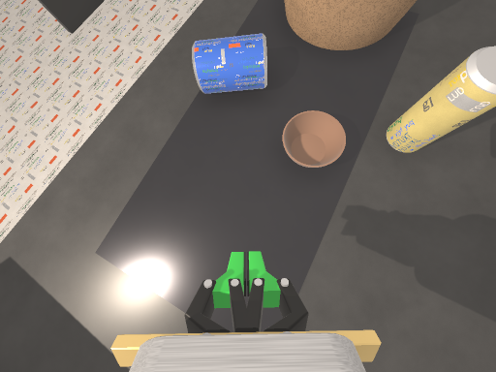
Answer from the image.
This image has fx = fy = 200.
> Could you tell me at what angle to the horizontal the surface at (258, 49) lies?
approximately 20°
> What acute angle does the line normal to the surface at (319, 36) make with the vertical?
approximately 78°
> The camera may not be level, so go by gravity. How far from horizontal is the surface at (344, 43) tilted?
approximately 78°
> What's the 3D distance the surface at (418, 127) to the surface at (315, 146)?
approximately 5 inches
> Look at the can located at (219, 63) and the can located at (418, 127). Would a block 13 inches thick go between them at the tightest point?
no
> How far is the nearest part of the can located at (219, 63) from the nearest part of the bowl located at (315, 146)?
approximately 3 inches
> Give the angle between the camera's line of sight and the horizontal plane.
approximately 75°
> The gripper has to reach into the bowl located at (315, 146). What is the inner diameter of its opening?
approximately 3 inches
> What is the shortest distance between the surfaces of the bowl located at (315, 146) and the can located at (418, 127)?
approximately 3 inches
